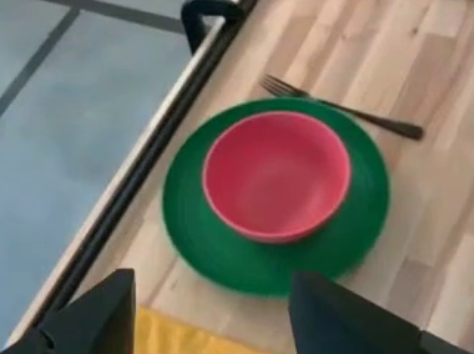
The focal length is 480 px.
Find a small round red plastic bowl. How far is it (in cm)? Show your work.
Position in the image: (278, 164)
Opposite edges: (227, 224), (325, 126)
Apparent size = sqrt((325 - 227)^2 + (224 - 126)^2) = 139 px
Actual size: about 14.5 cm
Depth = focal length * actual size / apparent size = 480 * 14.5 / 139 = 50.1 cm
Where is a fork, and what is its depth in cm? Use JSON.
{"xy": [278, 87], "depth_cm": 61.6}
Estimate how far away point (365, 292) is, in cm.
48.0
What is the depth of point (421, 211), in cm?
50.2
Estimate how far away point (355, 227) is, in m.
0.50
